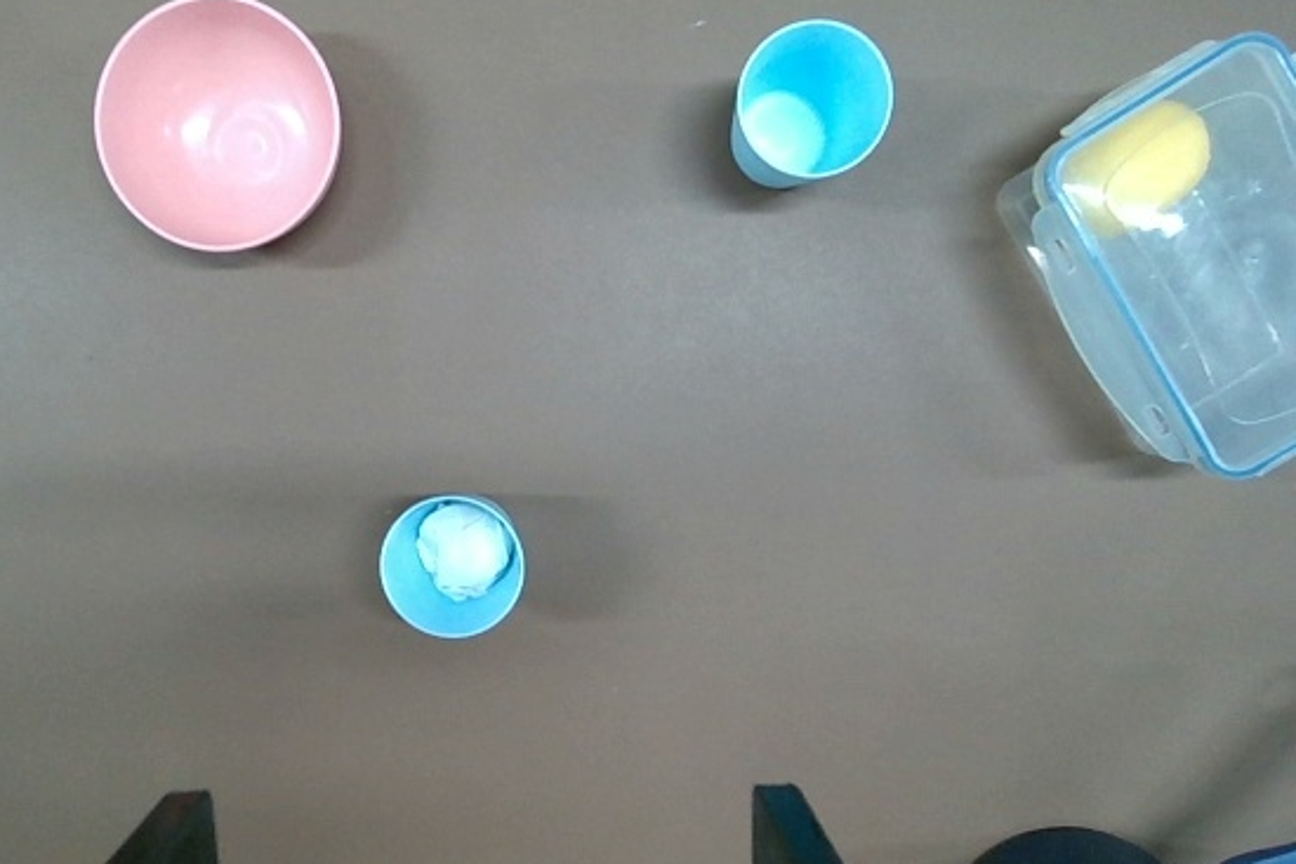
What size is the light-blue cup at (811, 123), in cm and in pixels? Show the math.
True span ≈ 8.7 cm
Edge pixels: (811, 22), (811, 180)
Span in the image = 180 − 22 = 158 px
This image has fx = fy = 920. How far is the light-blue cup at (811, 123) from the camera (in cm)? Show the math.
Distance = focal length × true span ÷ span in the image = 920 × 8.7 ÷ 158 = 50.7 cm
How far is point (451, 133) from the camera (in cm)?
52.9
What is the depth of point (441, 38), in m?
0.52
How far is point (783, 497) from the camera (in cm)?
54.7
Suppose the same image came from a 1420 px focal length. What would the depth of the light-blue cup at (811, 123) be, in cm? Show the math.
Distance = focal length × true span ÷ span in the image = 1420 × 8.7 ÷ 158 = 78.2 cm
